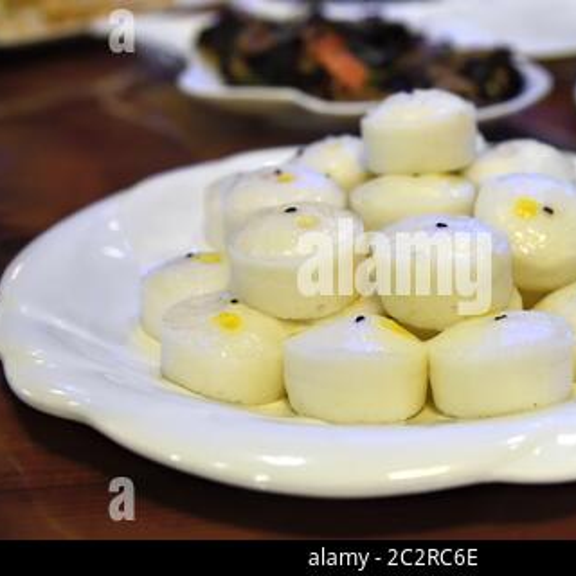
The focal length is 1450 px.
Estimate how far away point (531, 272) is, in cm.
59.1
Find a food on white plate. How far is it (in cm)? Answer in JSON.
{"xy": [418, 279], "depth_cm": 56.6}
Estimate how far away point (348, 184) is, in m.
0.64
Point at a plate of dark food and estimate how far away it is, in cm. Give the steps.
Location: (344, 67)
Endpoints: (189, 60), (549, 78)
Size in pixels = √((549 − 189)² + (78 − 60)²) = 360 px
True size ≈ 21.3 cm
Depth = focal length × true size / size in pixels = 1450 × 21.3 / 360 = 85.8 cm
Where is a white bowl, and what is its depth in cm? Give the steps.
Location: (312, 105)
Endpoints: (179, 87), (546, 94)
Size in pixels = √((546 − 179)² + (94 − 87)²) = 367 px
True size ≈ 21.2 cm
Depth = focal length × true size / size in pixels = 1450 × 21.2 / 367 = 83.8 cm
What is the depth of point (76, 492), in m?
0.55
